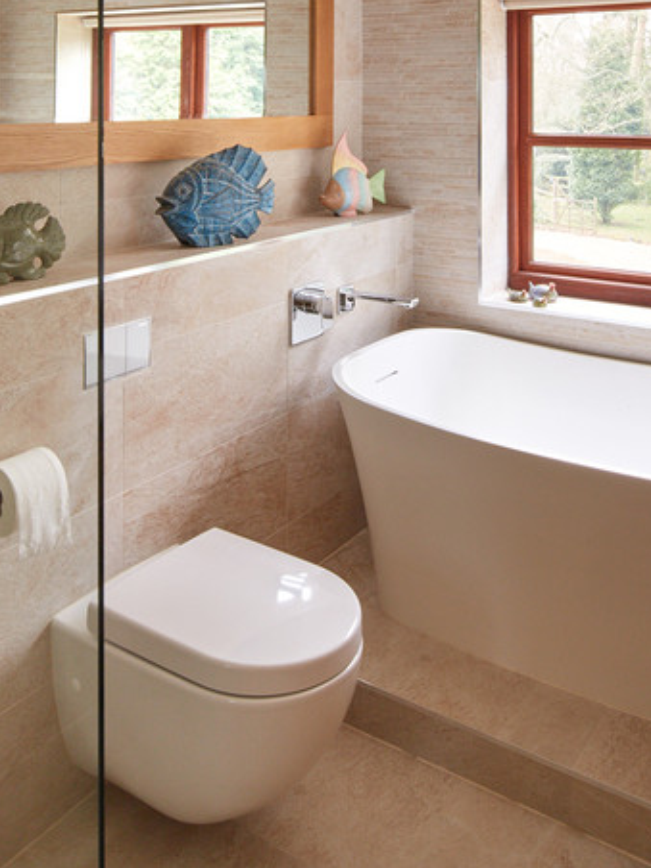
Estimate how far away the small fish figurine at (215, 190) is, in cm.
278.5
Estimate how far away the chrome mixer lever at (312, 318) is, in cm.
315.0
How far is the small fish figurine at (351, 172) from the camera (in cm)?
350.8
